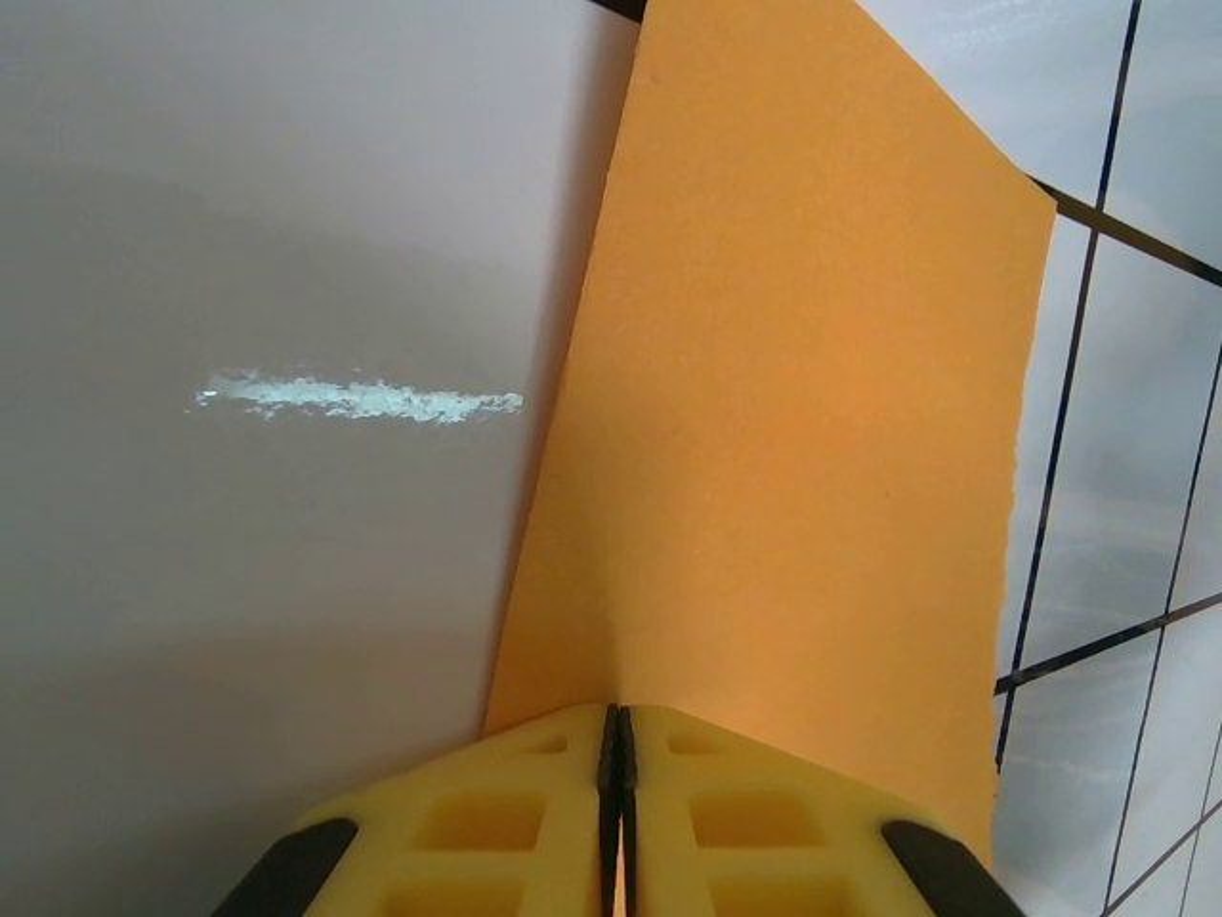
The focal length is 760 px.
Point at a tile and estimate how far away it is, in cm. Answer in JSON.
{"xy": [1152, 333], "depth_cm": 18.2}
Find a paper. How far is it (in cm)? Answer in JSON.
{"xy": [766, 543], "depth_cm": 10.8}
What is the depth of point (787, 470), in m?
0.11
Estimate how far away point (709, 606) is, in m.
0.10
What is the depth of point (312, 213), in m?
0.06
